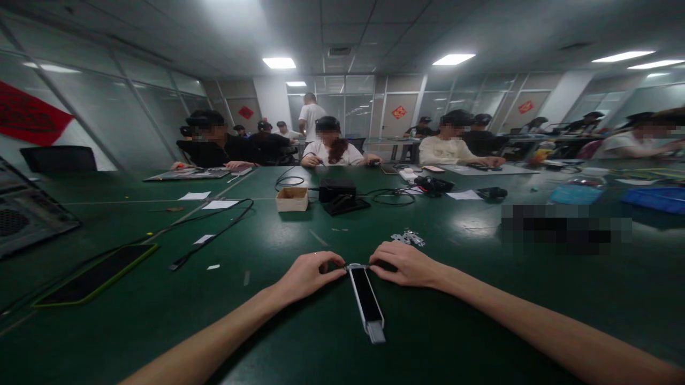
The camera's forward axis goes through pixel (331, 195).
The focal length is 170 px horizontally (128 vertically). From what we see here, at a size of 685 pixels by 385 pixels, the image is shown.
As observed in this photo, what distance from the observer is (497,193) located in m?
0.656

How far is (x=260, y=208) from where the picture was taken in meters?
0.618

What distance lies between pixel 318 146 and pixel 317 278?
1.308 m

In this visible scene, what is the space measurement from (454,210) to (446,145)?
114.5 cm

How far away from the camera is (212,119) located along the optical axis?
1.202m

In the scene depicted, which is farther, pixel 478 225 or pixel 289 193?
pixel 289 193

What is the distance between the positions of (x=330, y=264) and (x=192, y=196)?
0.733 meters

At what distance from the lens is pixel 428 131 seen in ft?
12.149

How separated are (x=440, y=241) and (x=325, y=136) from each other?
1162mm

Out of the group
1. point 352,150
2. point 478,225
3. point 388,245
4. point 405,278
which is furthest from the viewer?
point 352,150

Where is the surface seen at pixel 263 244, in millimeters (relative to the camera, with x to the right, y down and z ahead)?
(-172, 165, 428)

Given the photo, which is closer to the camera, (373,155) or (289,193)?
(289,193)

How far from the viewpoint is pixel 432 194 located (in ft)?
2.317

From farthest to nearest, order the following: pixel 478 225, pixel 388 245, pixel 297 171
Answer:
pixel 297 171 > pixel 478 225 > pixel 388 245

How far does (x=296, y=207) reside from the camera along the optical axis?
576 mm

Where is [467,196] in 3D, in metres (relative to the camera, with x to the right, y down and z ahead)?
(0.546, 0.005, 0.682)

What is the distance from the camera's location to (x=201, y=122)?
3.950 feet

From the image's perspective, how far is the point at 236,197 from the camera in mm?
714

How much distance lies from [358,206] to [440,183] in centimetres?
42.4

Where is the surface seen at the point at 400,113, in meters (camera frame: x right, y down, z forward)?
(2.054, -3.282, 5.108)

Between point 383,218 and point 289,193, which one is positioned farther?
point 289,193

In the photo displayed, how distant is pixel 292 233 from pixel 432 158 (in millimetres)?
1304

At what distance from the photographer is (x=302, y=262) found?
11.33 inches
